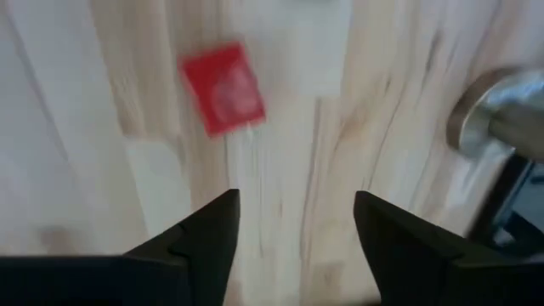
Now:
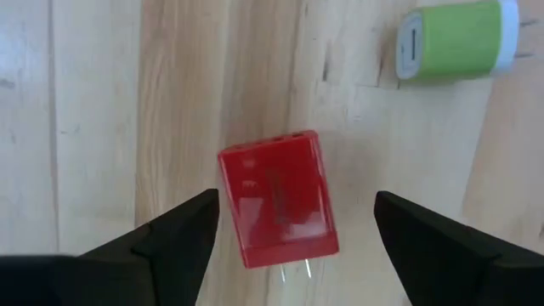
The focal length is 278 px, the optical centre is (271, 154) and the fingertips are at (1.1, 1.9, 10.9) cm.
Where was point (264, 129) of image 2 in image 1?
[202, 33]
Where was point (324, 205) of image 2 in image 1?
[255, 94]
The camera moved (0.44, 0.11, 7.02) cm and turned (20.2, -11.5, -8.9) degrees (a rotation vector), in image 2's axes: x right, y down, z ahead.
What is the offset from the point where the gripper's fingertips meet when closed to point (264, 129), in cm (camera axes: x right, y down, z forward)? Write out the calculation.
Match in image 1: (202, 33)
Lens distortion: small
With the camera's turn undone = (202, 33) rotated by (-20.2, 11.5, 8.9) degrees = (273, 135)
Shift in x = 273 − 264 = 9 px, too small to triangulate
Estimated depth ≈ 13.9 cm
Right of the camera = (x − centre x) × depth / focal length = (264 − 271) × 13.9 / 278 = -0.3 cm
Down from the camera = (y − centre y) × depth / focal length = (129 − 154) × 13.9 / 278 = -1.2 cm
From the fingertips = (right, down, depth) − fingertips = (-0.3, -1.2, 13.9) − (1.1, 1.9, 10.9) = (-1.4, -3.1, 3.0) cm
If I closed now, would that point be between the fingertips? no
